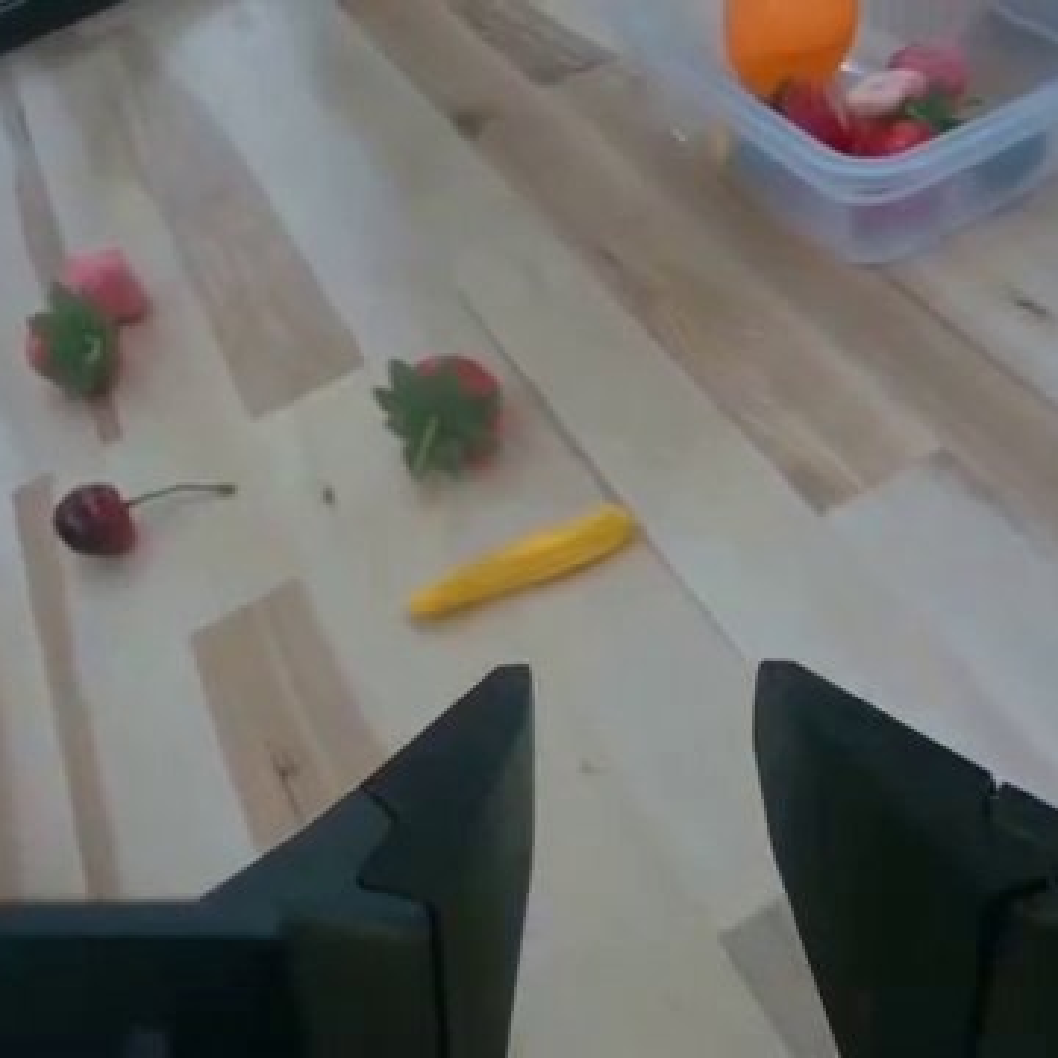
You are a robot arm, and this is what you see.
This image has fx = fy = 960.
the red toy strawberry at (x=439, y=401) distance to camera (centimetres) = 28.8
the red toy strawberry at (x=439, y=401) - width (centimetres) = 3.4
